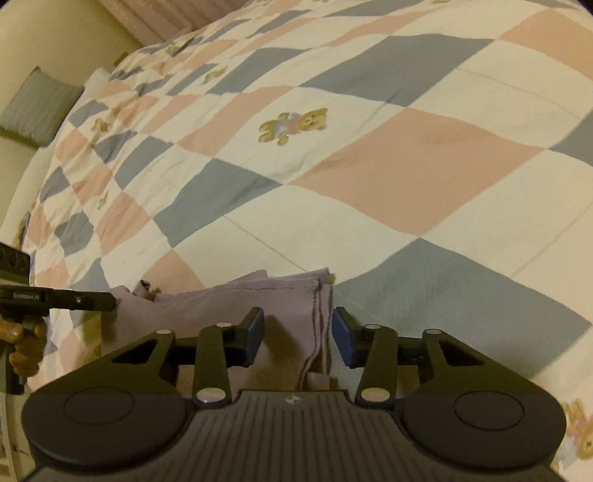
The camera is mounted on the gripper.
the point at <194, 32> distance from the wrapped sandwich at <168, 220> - Can't see any wrapped sandwich
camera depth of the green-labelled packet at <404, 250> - Can't see any green-labelled packet
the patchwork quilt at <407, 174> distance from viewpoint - 0.195 m
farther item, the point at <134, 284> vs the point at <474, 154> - The point at <134, 284>
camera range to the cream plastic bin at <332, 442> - Not in the image
